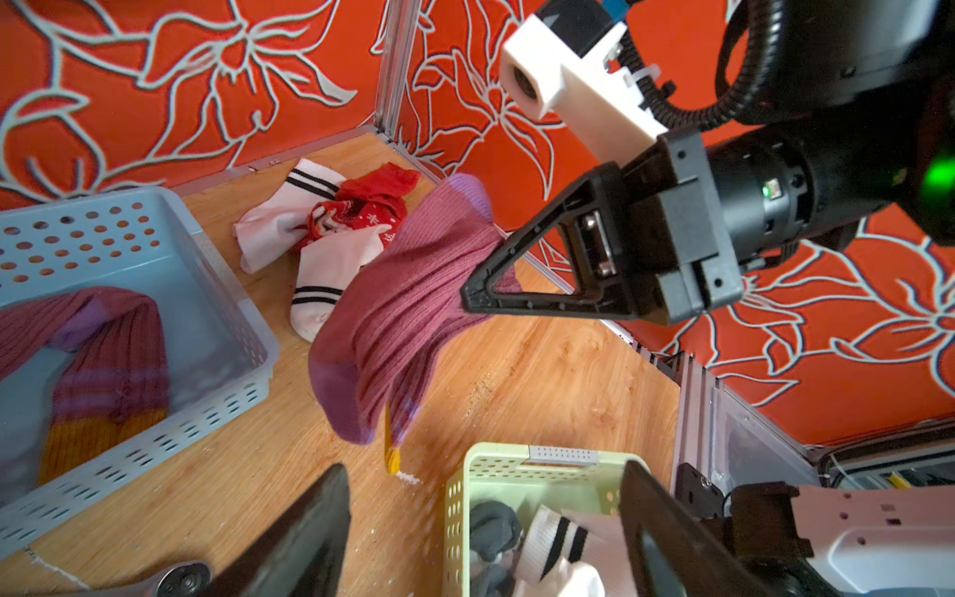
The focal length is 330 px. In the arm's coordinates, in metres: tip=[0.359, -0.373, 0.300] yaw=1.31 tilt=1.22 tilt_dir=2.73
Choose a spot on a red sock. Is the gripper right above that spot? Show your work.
Red sock: at (371, 201)
Where the gripper would land: (366, 560)
Offset right in the image: about -0.080 m
Offset up in the image: about 0.373 m
Image right, in the arm's axes = (cos(yaw), sin(yaw)) = (cos(1.31), sin(1.31)) = (0.258, 0.966)
Image up, in the arm's axes = (-sin(yaw), cos(yaw)) = (-0.966, 0.258)
Move = offset right * image right + offset up * image up = -0.080 * (0.258, 0.966) + 0.373 * (-0.966, 0.258) = (-0.381, 0.019) m
Goal = tip + move = (0.359, -0.373) + (-0.381, 0.019) = (-0.022, -0.354) m
Distance to move = sqrt((-0.381)^2 + 0.019^2) = 0.381 m
Lined up (within 0.02 m)? 0.381 >= 0.02, so no
